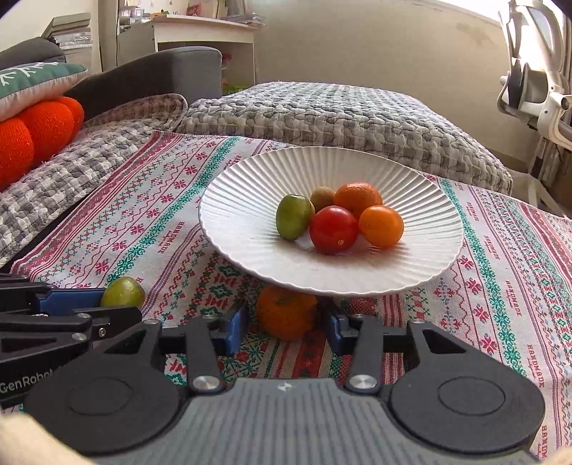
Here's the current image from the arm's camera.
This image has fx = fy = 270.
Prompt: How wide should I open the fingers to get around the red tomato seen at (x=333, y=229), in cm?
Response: 3.6

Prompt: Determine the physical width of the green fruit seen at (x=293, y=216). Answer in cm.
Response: 2.7

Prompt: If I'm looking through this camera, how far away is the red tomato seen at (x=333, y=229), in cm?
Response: 18.7

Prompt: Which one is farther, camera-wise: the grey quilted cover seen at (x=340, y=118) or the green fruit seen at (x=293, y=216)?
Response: grey quilted cover

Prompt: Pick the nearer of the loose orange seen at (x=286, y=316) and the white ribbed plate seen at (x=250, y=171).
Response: loose orange

